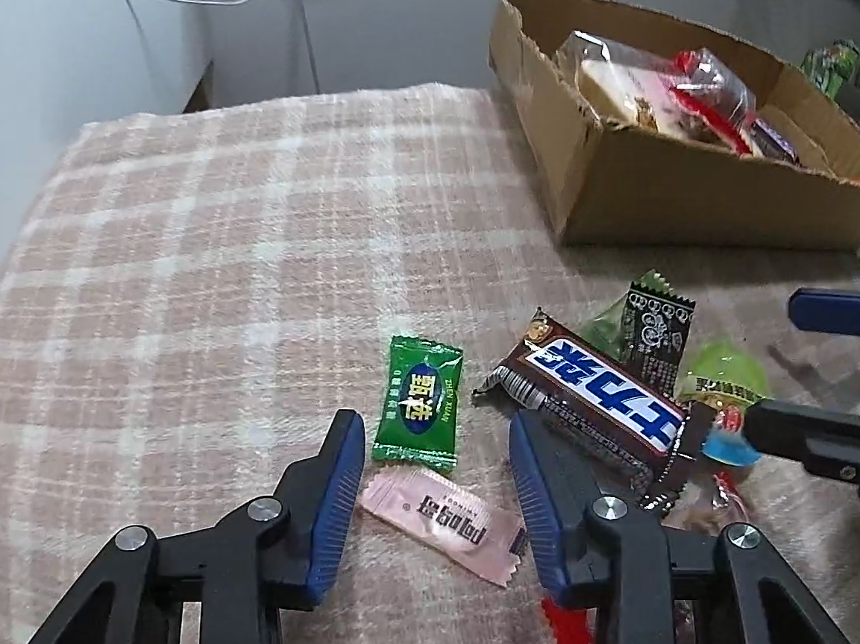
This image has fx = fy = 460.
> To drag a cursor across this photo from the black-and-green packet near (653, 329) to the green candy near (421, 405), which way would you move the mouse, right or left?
left
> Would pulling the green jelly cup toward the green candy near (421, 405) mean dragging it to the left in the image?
yes
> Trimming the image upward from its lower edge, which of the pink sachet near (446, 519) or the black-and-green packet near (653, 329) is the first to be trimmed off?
the pink sachet
